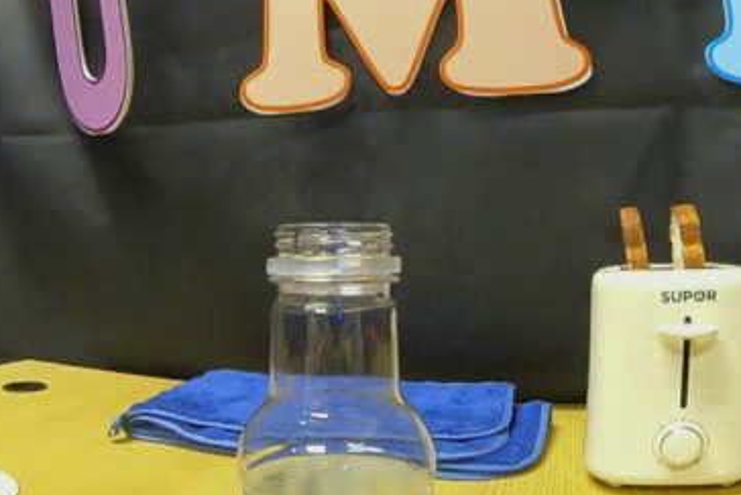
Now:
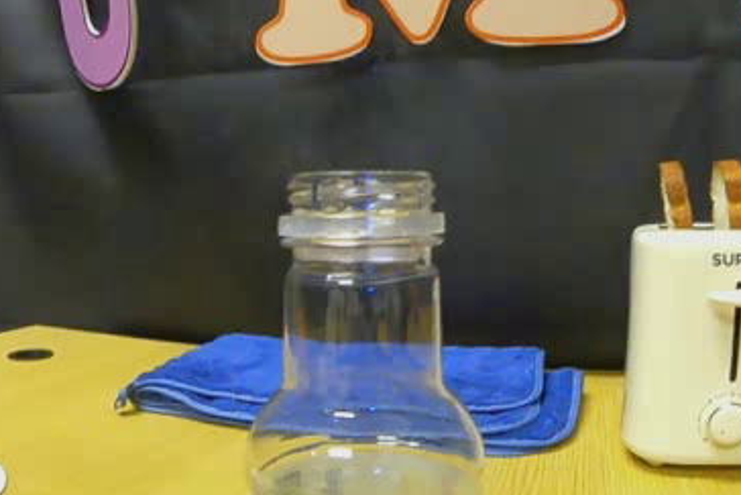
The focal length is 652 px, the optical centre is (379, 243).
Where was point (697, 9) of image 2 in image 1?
[661, 57]
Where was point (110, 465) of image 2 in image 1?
[105, 488]
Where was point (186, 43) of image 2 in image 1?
[176, 91]
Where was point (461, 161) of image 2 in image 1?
[435, 207]
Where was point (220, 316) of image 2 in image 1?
[208, 352]
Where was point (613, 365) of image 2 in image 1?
[578, 398]
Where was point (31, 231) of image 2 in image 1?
[25, 267]
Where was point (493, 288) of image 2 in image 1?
[467, 328]
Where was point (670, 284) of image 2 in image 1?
[625, 319]
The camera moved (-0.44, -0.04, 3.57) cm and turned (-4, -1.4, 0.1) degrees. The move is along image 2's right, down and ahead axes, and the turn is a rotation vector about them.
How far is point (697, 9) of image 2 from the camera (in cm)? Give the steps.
In image 1: (661, 57)
Lens distortion: too large to triangulate
Depth by eye ~ 48.3 cm
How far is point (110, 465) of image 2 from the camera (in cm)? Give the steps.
In image 1: (105, 488)
Lens distortion: too large to triangulate
Depth by eye ~ 37.3 cm
